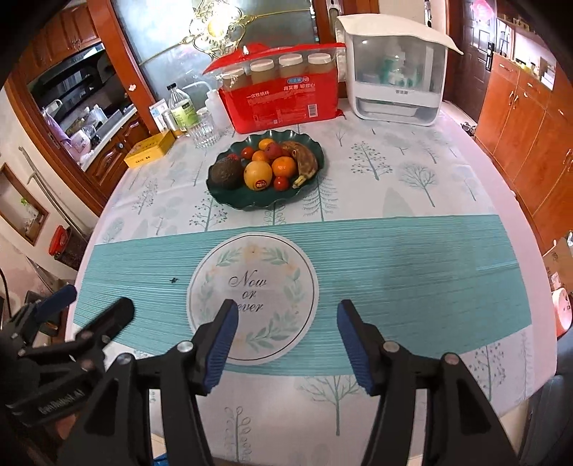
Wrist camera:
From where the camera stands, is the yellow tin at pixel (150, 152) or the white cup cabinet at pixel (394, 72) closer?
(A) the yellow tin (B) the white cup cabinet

B

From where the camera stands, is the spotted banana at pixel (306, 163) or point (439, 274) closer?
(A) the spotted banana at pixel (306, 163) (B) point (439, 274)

B

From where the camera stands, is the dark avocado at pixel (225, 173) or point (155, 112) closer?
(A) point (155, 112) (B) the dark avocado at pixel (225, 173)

B

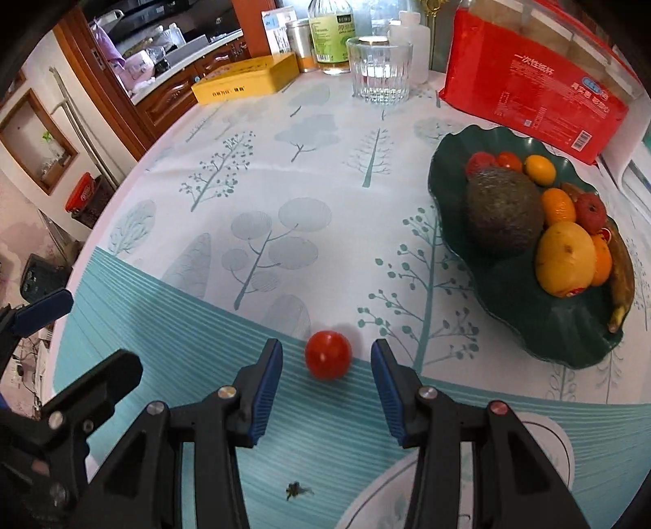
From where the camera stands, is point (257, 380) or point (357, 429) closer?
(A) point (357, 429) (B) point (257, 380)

B

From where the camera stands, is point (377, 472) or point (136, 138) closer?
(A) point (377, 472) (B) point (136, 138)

A

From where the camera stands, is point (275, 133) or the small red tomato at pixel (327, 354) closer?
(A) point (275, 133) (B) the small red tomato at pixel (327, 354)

B

